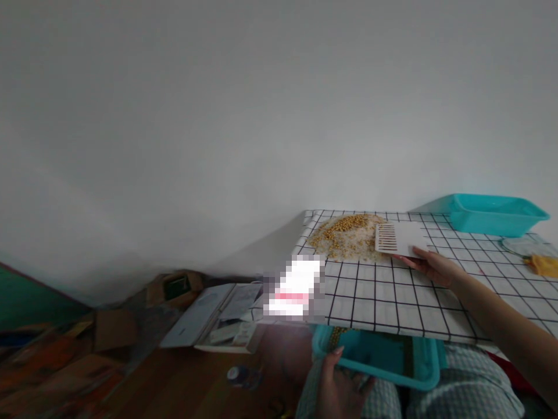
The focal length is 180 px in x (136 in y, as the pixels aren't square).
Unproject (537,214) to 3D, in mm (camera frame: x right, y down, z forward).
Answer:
(637, 17, 286)

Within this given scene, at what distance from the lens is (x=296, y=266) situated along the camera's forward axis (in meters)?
0.401

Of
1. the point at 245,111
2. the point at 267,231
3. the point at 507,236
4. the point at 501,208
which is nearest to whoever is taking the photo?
the point at 507,236

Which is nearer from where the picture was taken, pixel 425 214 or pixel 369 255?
pixel 369 255

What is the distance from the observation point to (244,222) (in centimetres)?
89.7

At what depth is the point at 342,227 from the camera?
0.498m

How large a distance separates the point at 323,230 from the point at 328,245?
0.241 feet

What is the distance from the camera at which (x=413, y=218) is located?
500 millimetres

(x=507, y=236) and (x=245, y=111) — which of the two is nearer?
(x=507, y=236)

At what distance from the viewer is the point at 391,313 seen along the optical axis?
10.53 inches

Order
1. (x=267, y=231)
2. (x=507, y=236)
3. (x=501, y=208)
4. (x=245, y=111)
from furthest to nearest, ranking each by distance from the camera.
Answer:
(x=267, y=231)
(x=245, y=111)
(x=501, y=208)
(x=507, y=236)

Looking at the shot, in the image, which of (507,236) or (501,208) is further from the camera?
(501,208)

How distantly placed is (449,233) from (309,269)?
410 millimetres

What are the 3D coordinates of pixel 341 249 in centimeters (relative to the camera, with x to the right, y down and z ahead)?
(14.9, 13.3, 43.3)

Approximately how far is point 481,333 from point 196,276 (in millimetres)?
1417

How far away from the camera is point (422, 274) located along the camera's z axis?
0.306 metres

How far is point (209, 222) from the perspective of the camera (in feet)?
3.297

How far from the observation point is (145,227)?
1268 millimetres

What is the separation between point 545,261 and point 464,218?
0.631 ft

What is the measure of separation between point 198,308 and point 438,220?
130.1 centimetres

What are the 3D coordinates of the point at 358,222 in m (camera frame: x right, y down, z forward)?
(0.229, 0.053, 0.501)

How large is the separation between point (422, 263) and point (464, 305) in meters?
0.110

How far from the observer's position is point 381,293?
1.004ft
